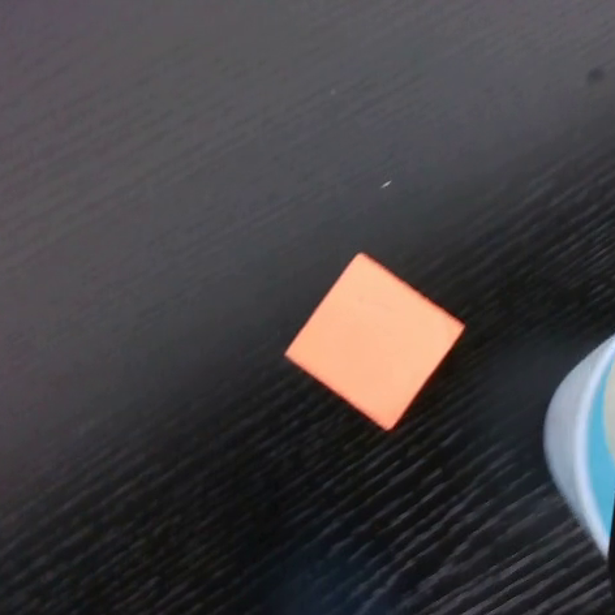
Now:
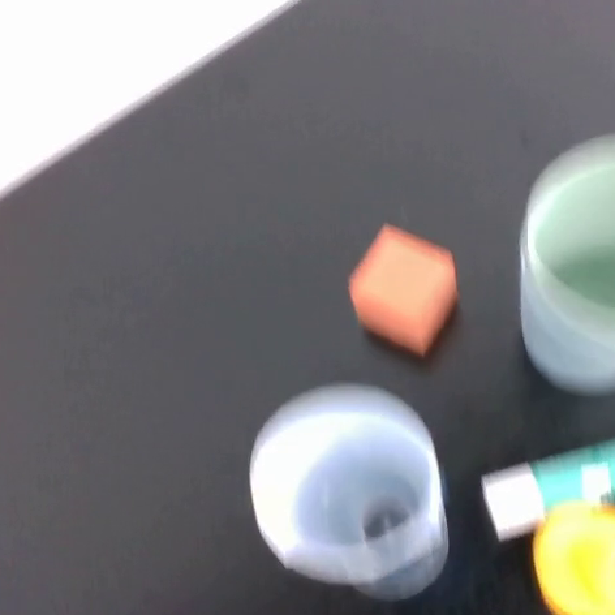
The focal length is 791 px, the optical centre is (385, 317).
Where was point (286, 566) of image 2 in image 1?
out of view
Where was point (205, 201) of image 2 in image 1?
[64, 93]
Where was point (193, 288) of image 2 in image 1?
[35, 249]
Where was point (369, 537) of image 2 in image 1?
out of view
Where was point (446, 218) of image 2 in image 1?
[443, 187]
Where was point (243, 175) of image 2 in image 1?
[129, 55]
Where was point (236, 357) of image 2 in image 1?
[95, 380]
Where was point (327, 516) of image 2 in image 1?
out of view
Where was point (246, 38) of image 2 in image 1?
out of view
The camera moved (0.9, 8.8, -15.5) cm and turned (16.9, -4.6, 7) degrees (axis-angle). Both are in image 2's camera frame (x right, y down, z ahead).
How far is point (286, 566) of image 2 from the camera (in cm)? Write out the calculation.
Match in image 1: out of view, so can't triangulate
Depth ≈ 35.4 cm
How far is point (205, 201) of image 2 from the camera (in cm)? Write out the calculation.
Match in image 1: (64, 93)
Lens distortion: small
Without the rotation = (64, 93) rotated by (-16.9, 4.6, -7) degrees = (135, 369)
Parallax in y = 369 − 201 = 168 px
Pixels from centre = 369 − 317 = 52 px
Depth = (focal length × move down − pixels from centre × move ahead) ÷ parallax = (791 × 8.8 − 52 × (-15.5)) ÷ 168 = (6960.8 − (-806)) ÷ 168 = 7766.8 ÷ 168 = 46.2 cm
